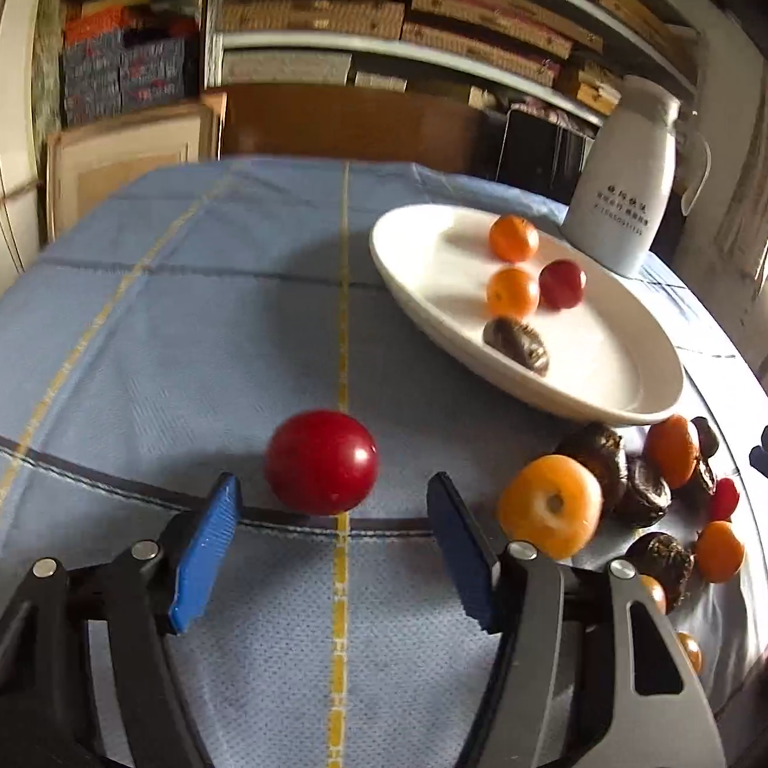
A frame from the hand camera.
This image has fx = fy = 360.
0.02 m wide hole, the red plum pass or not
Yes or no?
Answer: No
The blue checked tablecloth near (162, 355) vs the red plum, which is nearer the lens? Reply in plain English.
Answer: Looks like the red plum.
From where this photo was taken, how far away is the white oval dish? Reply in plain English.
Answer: Around 0.188 m.
